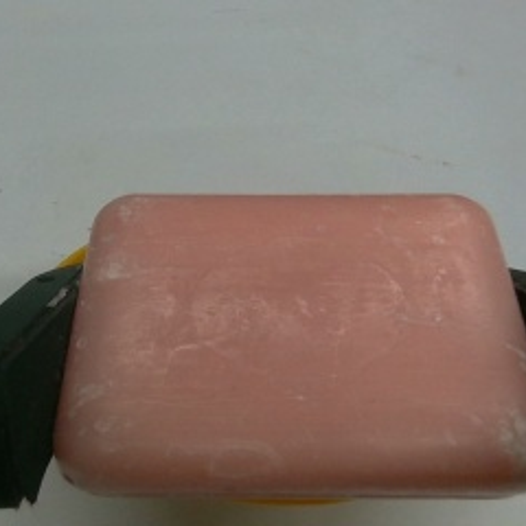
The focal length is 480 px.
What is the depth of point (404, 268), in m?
0.080
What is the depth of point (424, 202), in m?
0.086
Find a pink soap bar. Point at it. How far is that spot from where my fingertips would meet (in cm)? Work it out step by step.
Where the fingertips would meet: pixel (281, 294), depth ≈ 11.4 cm
Pink soap bar: pixel (301, 360), depth ≈ 7.2 cm
Ahead = object depth - fingertip depth = 7.2 - 11.4 = -4.2 cm
Right of the fingertips ≈ 0.0 cm
Down from the fingertips ≈ 0.7 cm
Straight-line distance = √(ahead² + right² + down²) = √((-4.2)² + 0.0² + 0.7²) = 4.3 cm
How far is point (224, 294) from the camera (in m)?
0.078
